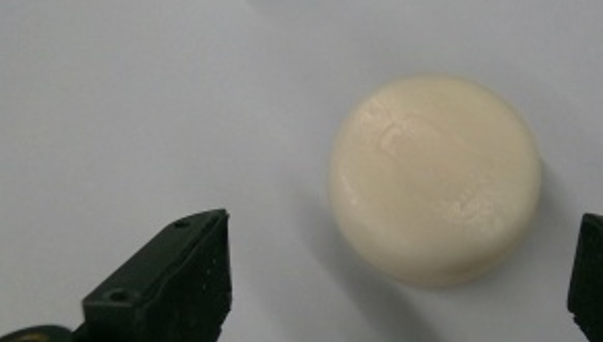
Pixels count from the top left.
* **the spot at pixel [349, 123] z-depth:** 14.0 cm
* **the spot at pixel [562, 137]/the spot at pixel [388, 146] farther from lens:** the spot at pixel [562, 137]
* **farther from camera (the spot at pixel [148, 108] vs the spot at pixel [220, 299]):** the spot at pixel [148, 108]
* **camera range to the spot at pixel [541, 287]:** 13.9 cm
* **distance camera to the spot at pixel [278, 237]:** 16.0 cm
* **distance from the spot at pixel [388, 146] to the spot at pixel [148, 108]:** 10.3 cm
